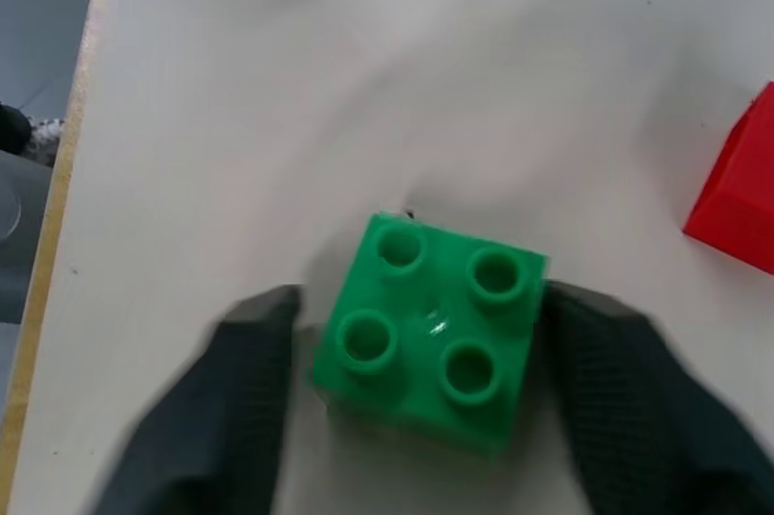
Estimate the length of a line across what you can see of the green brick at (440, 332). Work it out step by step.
Real size ~ 3.2 cm
Opposite edges: (338, 303), (527, 357)
Apparent size = sqrt((527 - 338)**2 + (357 - 303)**2) = 197 px
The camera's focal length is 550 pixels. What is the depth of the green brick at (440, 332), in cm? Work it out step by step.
Depth = focal length * real size / apparent size = 550 * 3.2 / 197 = 8.9 cm
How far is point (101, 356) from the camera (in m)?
0.107
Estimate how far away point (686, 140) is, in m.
0.125
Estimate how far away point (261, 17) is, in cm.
14.9
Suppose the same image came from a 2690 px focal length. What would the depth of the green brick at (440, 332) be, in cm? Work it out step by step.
Depth = focal length * real size / apparent size = 2690 * 3.2 / 197 = 43.7 cm
